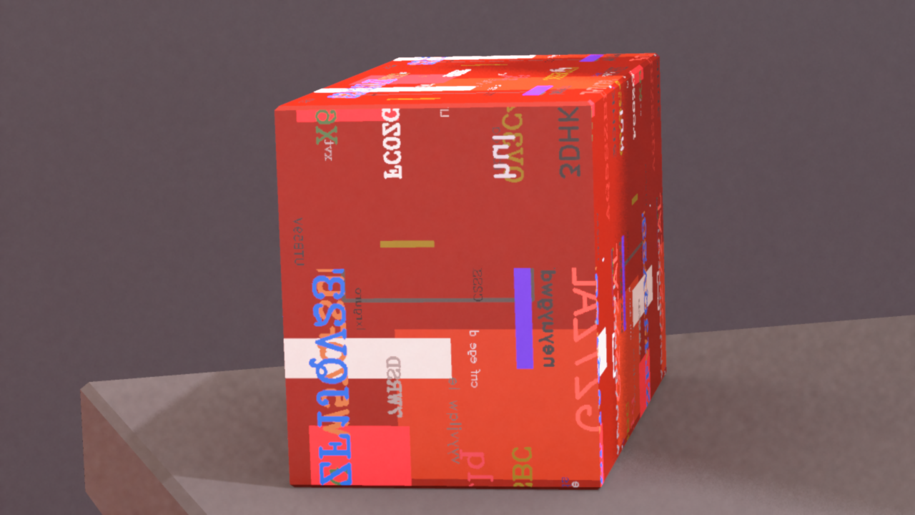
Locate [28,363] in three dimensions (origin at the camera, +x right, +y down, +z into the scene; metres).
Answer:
(-0.139, 0.034, 0.930)

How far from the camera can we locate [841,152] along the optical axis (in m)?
0.999

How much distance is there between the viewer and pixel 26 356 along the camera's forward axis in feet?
3.049

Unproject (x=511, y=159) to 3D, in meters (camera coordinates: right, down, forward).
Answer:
(0.011, -0.020, 0.571)

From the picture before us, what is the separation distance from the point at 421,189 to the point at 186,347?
380mm

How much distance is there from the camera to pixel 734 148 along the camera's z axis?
0.987 metres

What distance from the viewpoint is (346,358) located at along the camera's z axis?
0.583 meters

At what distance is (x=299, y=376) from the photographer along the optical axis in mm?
585

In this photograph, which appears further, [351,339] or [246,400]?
[246,400]

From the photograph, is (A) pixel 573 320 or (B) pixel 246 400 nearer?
(A) pixel 573 320

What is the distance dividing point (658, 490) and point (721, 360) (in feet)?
0.474

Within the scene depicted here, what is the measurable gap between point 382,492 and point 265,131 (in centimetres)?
37.3

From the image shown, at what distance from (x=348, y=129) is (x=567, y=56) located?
0.398 feet

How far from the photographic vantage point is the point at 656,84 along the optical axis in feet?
2.234

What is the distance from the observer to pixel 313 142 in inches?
22.73

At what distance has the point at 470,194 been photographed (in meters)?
0.573

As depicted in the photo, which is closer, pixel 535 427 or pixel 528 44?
pixel 535 427
